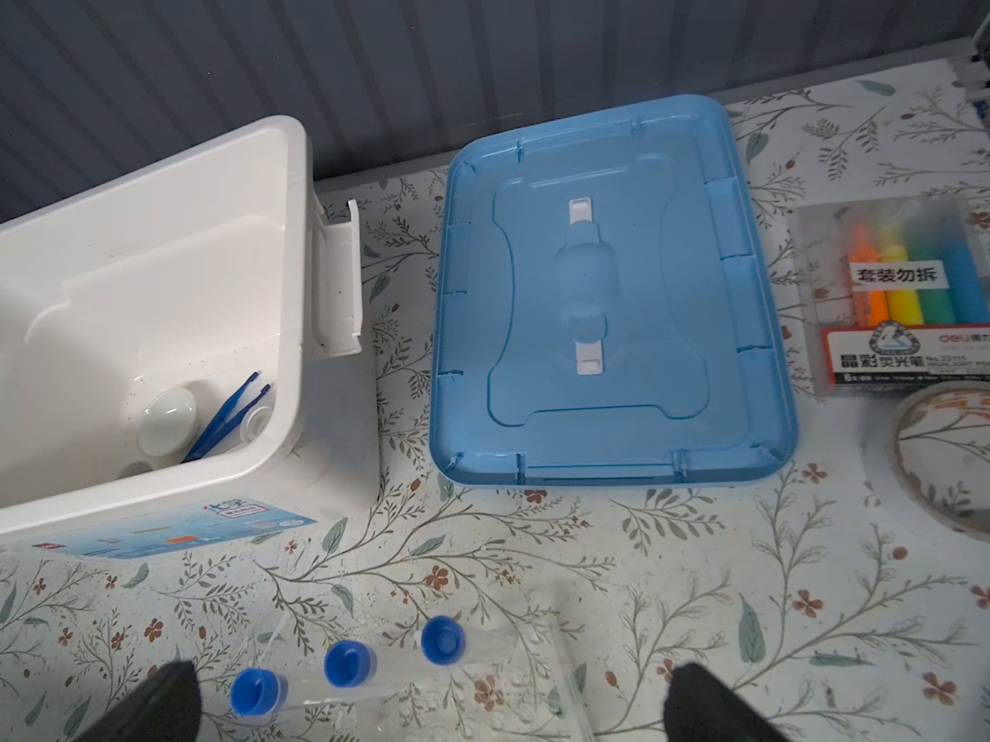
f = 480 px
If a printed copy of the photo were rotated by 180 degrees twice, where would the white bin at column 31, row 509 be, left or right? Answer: left
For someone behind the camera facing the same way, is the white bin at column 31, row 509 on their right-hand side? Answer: no
